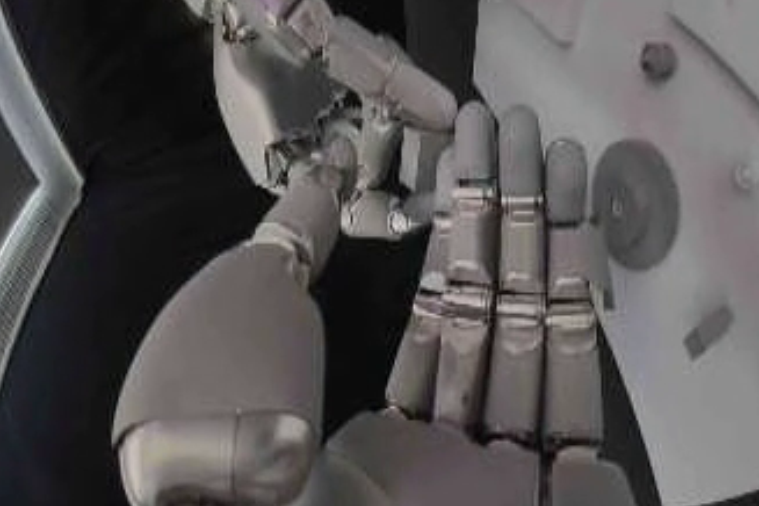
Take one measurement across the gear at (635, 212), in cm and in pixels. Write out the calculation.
Real span ≈ 5.9 cm
Edges: (635, 140), (635, 270)
Apparent span = 270 - 140 = 130 px
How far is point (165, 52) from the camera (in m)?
1.20
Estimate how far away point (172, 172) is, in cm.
142.2
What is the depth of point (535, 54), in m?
0.22
